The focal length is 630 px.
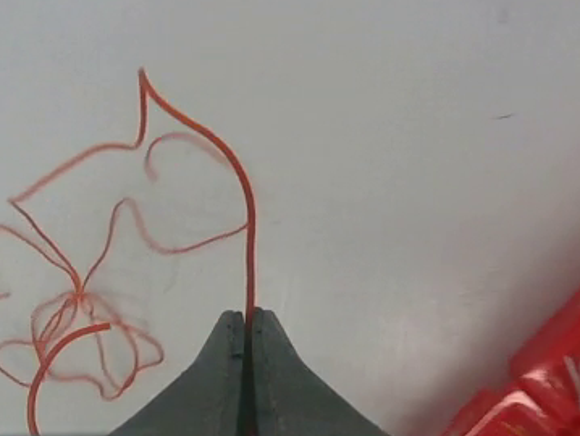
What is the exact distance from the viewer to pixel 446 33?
0.439 meters

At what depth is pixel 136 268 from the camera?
42.5 centimetres

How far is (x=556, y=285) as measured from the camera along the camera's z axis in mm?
407

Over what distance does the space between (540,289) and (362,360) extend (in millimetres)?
121

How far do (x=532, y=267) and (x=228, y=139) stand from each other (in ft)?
0.710

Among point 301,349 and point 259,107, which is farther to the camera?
point 259,107

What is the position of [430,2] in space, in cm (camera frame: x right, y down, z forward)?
(9.5, -14.7, 44.3)

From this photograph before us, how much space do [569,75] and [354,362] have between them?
0.236 metres

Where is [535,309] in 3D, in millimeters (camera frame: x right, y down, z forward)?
(155, 58, 406)

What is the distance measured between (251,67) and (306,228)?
0.394 ft

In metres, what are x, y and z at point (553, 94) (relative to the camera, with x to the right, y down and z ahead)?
(0.173, -0.081, 0.428)

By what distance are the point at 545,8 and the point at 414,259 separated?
191 mm

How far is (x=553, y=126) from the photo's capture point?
0.424 metres

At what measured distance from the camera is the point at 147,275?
42.4 centimetres

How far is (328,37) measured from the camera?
444mm

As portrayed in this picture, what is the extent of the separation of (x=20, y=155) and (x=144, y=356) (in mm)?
170

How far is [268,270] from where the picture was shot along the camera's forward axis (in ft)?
1.375

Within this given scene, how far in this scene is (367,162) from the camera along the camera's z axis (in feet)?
1.403

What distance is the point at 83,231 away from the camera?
1.415 feet
